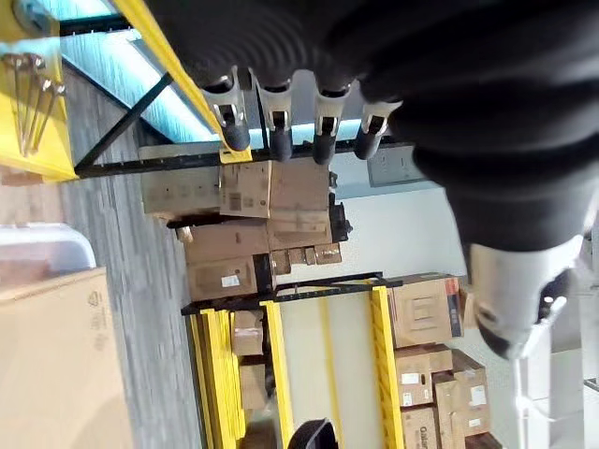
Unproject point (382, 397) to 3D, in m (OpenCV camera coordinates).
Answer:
(0.515, 1.027, 1.883)

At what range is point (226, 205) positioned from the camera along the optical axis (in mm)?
1247

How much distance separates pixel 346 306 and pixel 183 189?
124.1 centimetres

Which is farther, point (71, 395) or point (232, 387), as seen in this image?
point (232, 387)

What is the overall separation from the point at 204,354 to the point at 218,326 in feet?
0.670

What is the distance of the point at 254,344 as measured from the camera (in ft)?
5.167

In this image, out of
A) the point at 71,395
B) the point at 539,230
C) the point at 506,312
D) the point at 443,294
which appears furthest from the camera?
the point at 443,294

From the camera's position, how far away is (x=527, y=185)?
66 mm

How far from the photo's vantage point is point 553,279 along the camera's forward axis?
0.285 ft

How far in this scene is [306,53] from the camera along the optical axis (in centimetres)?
6.8

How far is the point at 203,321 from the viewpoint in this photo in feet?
5.096

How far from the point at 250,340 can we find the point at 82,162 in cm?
115.5

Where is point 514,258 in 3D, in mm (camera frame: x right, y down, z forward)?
(65, 6, 90)

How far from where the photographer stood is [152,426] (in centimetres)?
115.2

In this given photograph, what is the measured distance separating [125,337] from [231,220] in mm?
729

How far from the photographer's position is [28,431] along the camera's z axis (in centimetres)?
23.6

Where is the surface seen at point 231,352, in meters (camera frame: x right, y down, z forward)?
(-0.387, 0.611, 1.570)

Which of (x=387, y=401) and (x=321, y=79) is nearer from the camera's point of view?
(x=321, y=79)

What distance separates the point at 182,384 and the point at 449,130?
1.656m

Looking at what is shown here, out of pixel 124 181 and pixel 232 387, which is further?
pixel 232 387

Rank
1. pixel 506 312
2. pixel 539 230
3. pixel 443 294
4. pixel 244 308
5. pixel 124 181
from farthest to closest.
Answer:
pixel 443 294, pixel 244 308, pixel 124 181, pixel 506 312, pixel 539 230

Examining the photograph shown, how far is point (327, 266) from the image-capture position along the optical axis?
193.9 centimetres

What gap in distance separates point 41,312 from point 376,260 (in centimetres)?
187.5
